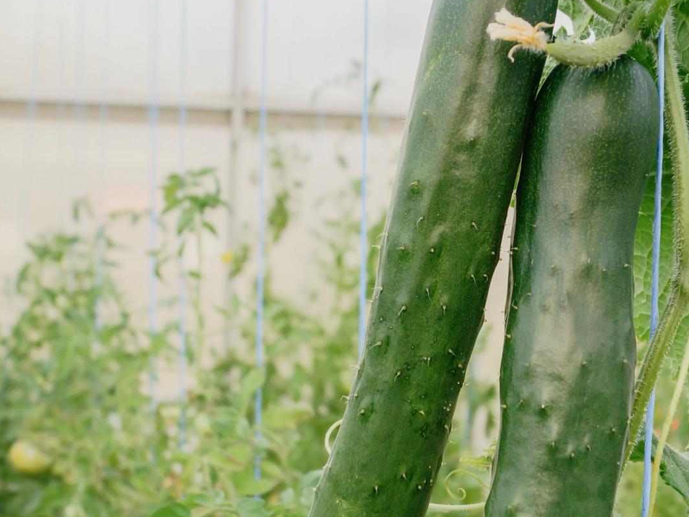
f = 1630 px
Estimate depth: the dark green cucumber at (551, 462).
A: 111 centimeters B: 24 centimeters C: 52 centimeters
C
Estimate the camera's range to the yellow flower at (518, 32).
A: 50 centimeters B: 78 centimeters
A
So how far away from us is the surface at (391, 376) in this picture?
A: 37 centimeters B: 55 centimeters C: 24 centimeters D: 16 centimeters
B
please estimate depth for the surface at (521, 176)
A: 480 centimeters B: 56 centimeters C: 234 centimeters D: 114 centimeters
B
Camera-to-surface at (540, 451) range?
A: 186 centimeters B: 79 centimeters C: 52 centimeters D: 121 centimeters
C
